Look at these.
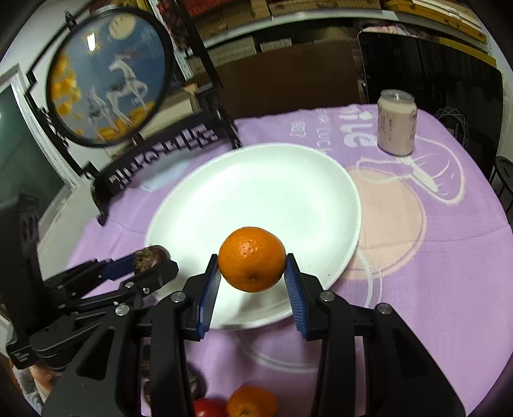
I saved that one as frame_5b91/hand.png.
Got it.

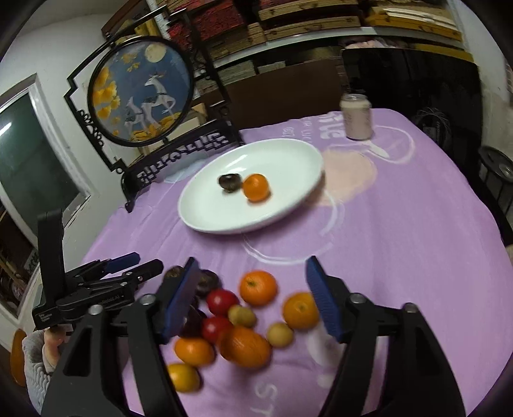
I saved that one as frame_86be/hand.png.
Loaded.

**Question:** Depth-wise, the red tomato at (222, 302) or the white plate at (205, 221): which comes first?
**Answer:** the red tomato

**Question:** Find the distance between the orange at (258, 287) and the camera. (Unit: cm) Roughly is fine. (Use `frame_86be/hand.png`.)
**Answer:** approx. 18 cm

